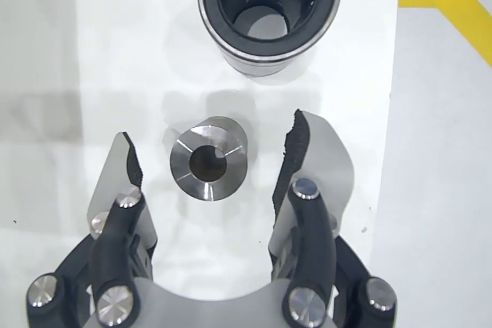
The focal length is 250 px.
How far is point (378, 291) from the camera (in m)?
0.07
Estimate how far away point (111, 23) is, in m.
0.16
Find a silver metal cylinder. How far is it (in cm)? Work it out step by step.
Pixel: (208, 158)
Edge pixels: (170, 158), (247, 158)
Size in pixels = 247 - 170 = 77 px
Actual size ~ 3.6 cm
Distance = focal length * actual size / size in pixels = 250 * 3.6 / 77 = 11.7 cm
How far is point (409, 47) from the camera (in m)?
0.67
